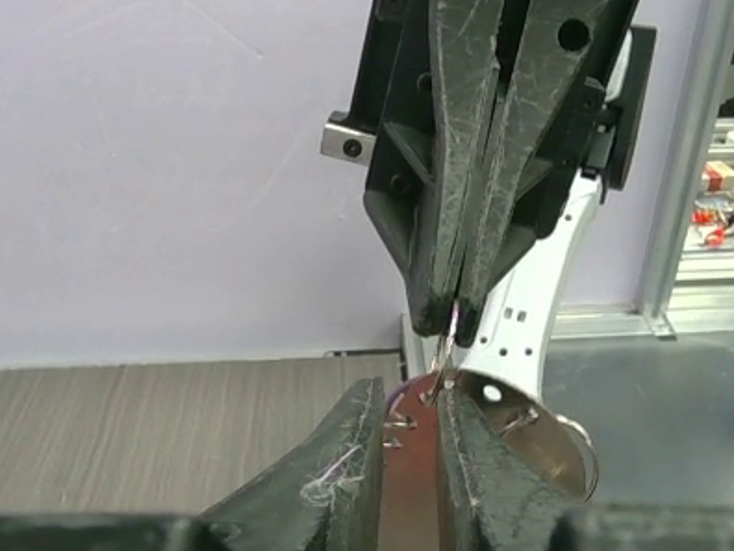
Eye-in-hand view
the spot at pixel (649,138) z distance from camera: 73.2 centimeters.
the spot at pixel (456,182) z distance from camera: 16.0 centimeters.
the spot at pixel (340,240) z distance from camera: 79.0 centimeters.
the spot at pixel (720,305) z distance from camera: 84.7 centimeters.
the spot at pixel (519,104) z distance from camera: 16.8 centimeters.
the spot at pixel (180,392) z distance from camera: 75.1 centimeters.
